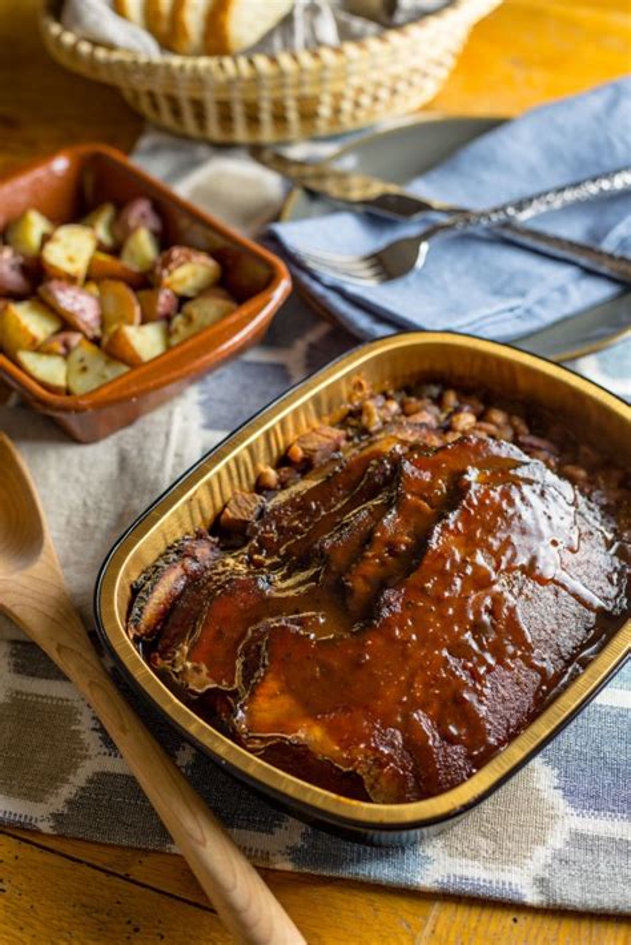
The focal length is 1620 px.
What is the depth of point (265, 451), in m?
0.72
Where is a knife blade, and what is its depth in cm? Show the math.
Location: (349, 187)
Opposite edges: (250, 152), (458, 208)
Span in pixels = sqrt((458 - 250)^2 + (208 - 152)^2) = 215 px
Physical span: about 11.7 cm
Depth = focal length * physical span / span in pixels = 1620 * 11.7 / 215 = 88.2 cm
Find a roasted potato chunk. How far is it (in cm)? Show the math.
Location: (199, 316)
Opposite edges: (169, 334), (229, 298)
Span in pixels = sqrt((229 - 169)^2 + (334 - 298)^2) = 70 px
Physical span: about 3.4 cm
Depth = focal length * physical span / span in pixels = 1620 * 3.4 / 70 = 78.7 cm
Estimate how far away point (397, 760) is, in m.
0.61
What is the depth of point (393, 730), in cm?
61.5
